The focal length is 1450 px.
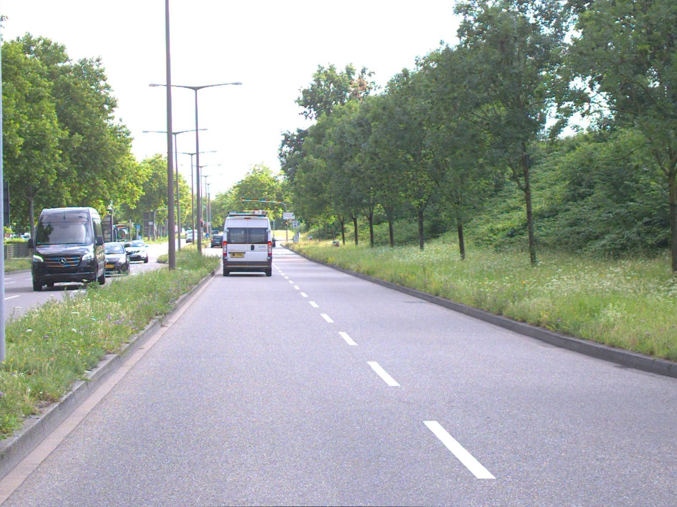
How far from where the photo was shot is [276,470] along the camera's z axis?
9727mm

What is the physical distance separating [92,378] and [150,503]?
5.07m

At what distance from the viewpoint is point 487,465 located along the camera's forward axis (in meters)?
9.98

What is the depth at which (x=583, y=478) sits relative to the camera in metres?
9.52

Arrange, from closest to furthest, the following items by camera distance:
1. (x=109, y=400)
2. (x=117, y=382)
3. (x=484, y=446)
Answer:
(x=484, y=446) < (x=109, y=400) < (x=117, y=382)

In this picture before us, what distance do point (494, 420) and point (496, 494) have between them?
12.4ft

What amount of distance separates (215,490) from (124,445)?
78.6 inches

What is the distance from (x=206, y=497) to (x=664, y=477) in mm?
3157

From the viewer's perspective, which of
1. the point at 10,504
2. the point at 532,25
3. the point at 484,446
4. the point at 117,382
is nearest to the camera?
the point at 10,504

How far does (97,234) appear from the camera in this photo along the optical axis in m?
48.0

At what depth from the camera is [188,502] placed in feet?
27.9

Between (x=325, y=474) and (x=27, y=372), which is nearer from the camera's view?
(x=325, y=474)

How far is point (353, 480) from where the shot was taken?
9.40 metres

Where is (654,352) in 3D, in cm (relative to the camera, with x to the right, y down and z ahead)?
(397, 123, 1829)

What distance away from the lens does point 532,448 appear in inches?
427

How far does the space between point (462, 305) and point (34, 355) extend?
65.2 ft

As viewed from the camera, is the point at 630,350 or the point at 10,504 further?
the point at 630,350

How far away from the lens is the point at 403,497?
8.73 meters

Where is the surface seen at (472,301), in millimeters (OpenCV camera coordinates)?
(2964, 1045, 32173)

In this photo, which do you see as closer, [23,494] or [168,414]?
[23,494]

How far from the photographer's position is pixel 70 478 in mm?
9357

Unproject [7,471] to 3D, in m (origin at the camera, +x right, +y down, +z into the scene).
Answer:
(-2.03, 1.33, 8.85)

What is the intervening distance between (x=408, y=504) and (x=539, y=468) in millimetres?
1688
